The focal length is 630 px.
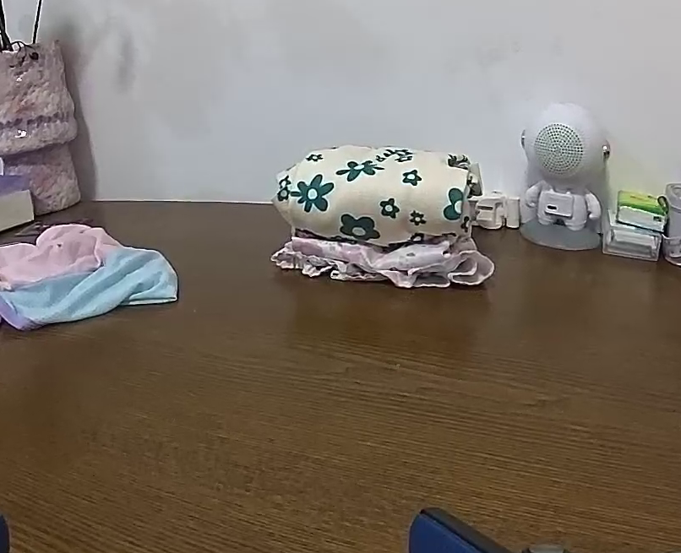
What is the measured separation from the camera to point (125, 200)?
2.855ft

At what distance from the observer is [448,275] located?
1.573 ft

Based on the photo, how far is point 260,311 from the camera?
45.6 cm

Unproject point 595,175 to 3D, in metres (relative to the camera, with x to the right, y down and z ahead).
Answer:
(0.246, -0.101, 0.562)

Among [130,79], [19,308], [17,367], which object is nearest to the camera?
[17,367]

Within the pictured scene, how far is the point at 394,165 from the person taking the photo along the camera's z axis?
484mm

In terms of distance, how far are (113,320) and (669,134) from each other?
0.557 metres

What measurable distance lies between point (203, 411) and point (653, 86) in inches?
21.01

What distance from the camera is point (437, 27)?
629 mm

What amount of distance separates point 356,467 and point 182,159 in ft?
2.022

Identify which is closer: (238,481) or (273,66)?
(238,481)

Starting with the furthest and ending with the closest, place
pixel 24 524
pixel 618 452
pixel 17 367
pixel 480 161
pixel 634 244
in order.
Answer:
pixel 480 161, pixel 634 244, pixel 17 367, pixel 618 452, pixel 24 524

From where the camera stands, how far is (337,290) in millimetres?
487

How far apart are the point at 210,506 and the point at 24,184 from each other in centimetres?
64.5

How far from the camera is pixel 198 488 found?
270 mm

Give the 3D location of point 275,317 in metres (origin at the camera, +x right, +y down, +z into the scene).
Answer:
(-0.046, 0.029, 0.442)

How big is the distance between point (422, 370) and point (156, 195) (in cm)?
58.6

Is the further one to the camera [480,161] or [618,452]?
[480,161]

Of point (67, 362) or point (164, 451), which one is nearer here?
point (164, 451)

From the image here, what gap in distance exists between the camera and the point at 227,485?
10.70 inches

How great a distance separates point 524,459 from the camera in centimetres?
28.5

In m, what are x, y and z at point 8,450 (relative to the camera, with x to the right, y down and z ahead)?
(-0.177, 0.092, 0.294)

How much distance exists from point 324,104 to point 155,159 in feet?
0.860
